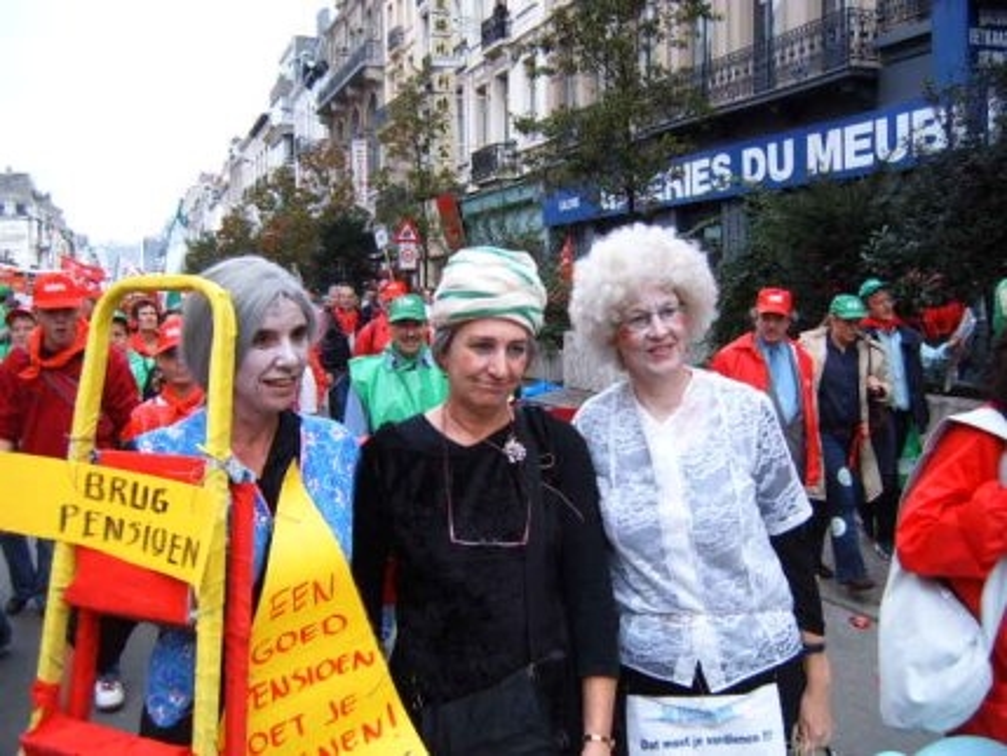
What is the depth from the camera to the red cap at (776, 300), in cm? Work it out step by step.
Opposite edges: (755, 302), (793, 302)
Actual size parallel to the image plane ≈ 20.0 cm
Apparent size = 793 - 755 = 38 px
Focal length ≈ 1080 px
Distance = focal length · actual size / apparent size = 1080 · 20.0 / 38 = 568.4 cm
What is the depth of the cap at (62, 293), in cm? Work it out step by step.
Opposite edges: (32, 290), (85, 290)
Actual size parallel to the image plane ≈ 21.4 cm
Apparent size = 85 - 32 = 53 px
Distance = focal length · actual size / apparent size = 1080 · 21.4 / 53 = 436.1 cm
